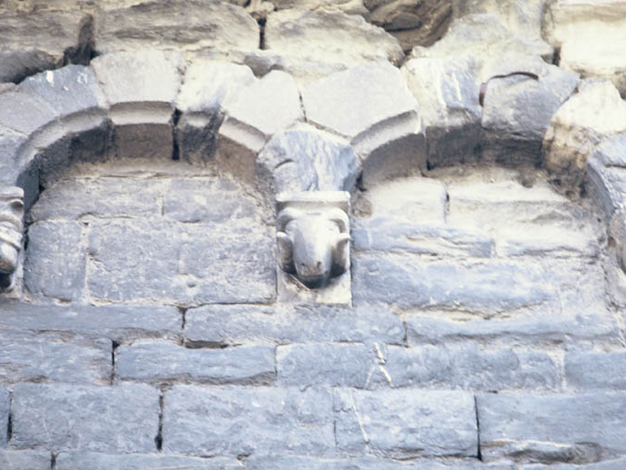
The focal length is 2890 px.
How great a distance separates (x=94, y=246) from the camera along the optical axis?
33.2 feet

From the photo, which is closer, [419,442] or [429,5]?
[419,442]

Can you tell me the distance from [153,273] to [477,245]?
115 cm

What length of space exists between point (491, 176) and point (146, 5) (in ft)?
4.96

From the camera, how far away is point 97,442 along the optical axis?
911 centimetres

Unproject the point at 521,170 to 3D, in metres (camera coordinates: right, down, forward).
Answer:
(0.78, -0.24, 10.80)

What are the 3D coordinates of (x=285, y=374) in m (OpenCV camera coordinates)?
(-0.09, 0.45, 9.43)

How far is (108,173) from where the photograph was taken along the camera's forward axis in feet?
34.8

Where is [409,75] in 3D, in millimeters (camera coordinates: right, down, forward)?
(359, -593, 10780)

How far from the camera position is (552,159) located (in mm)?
10653

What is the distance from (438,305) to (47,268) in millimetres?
1354

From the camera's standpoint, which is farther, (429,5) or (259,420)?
(429,5)

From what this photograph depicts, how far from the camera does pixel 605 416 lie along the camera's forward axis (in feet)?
30.6

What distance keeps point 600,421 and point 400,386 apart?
2.16 feet

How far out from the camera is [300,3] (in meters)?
11.3

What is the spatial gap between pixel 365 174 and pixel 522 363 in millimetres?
1227

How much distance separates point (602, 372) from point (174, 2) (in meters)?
2.57

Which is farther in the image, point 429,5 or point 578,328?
point 429,5

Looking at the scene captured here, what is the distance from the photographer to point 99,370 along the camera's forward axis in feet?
31.1

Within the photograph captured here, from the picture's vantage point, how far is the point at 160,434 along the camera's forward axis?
9174 millimetres

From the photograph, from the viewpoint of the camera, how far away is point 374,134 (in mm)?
10429
